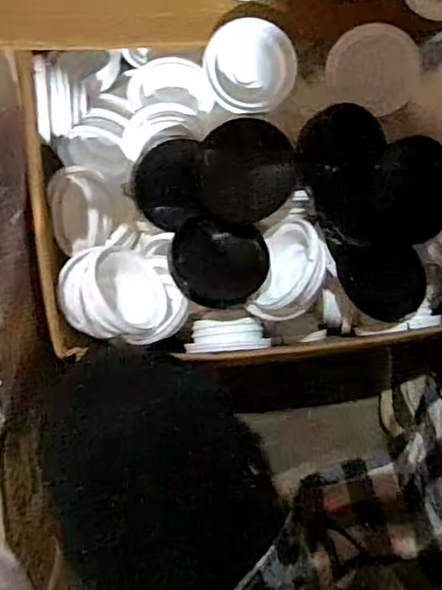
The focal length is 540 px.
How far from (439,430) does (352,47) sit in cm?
34.8

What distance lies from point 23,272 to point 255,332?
0.750 ft

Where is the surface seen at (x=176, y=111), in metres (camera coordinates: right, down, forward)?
(-0.044, -0.183, 0.518)

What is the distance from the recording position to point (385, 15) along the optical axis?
0.459 meters

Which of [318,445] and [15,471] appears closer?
[15,471]

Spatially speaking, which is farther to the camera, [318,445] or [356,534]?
[318,445]

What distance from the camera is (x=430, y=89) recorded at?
0.460 metres

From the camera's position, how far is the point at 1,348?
0.490 metres

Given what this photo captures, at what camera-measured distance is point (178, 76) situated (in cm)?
52.5

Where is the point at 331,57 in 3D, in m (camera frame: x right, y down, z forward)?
(0.104, -0.221, 0.478)

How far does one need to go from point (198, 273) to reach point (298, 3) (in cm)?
27.1

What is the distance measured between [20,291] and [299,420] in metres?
0.518

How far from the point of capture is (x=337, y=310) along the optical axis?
552mm

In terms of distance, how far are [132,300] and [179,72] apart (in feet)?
0.761

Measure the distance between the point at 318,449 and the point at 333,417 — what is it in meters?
0.053

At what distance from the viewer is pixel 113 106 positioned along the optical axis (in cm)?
54.8

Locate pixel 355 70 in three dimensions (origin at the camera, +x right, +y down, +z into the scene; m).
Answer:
(0.124, -0.207, 0.475)

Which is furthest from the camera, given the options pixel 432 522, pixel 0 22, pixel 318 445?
pixel 318 445

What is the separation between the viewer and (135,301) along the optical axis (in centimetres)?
50.7

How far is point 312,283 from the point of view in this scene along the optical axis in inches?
18.52

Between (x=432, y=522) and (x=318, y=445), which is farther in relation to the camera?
(x=318, y=445)

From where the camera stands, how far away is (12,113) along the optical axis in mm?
486

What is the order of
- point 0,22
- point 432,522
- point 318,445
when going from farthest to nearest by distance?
point 318,445, point 0,22, point 432,522
